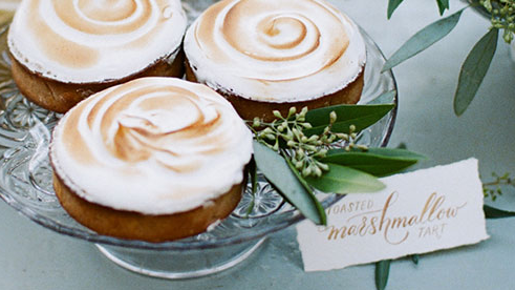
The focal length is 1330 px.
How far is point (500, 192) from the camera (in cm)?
70.4
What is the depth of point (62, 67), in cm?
66.0
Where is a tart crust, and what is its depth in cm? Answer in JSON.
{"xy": [145, 221], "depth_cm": 58.8}
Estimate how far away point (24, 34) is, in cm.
68.0
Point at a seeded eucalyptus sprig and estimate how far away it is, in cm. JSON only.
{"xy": [324, 154], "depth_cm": 62.0}
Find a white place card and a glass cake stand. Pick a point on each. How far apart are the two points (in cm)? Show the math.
White place card: pixel (400, 219), depth ≈ 67.0 cm
Glass cake stand: pixel (29, 130), depth ≈ 69.1 cm
Gap across the image ≈ 19.5 cm
Depth gap = 69.1 - 67.0 = 2.1 cm
Distance = sqrt(gap across the image^2 + depth gap^2) = sqrt(19.5^2 + 2.1^2) = 19.6 cm
